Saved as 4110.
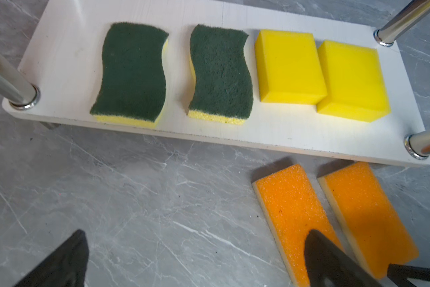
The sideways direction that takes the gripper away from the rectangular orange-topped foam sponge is left.
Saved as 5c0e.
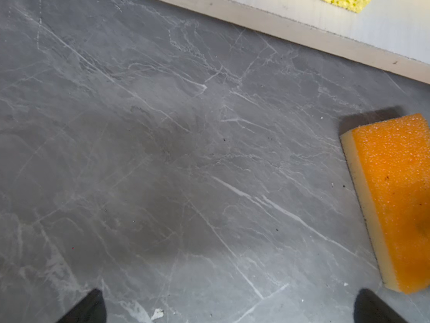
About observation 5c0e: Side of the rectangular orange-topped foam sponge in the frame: right.
